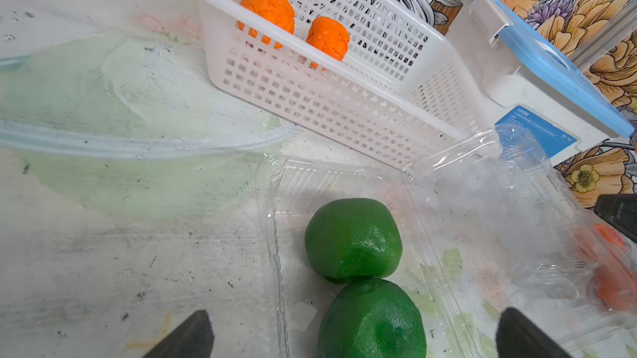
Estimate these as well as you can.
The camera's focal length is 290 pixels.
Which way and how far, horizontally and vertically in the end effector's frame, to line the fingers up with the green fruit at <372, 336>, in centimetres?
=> Right: 0.9 centimetres, down: 9.0 centimetres
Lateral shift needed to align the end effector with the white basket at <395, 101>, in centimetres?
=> Right: 3.3 centimetres
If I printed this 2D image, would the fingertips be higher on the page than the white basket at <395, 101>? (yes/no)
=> No
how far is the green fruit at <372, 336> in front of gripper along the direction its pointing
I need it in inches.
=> 2.3 inches
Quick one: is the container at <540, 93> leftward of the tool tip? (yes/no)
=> No
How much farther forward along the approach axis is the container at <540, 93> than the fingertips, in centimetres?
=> 35.7 centimetres
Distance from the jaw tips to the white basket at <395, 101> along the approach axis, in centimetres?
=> 19.3 centimetres
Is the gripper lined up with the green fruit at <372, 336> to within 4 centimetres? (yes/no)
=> No
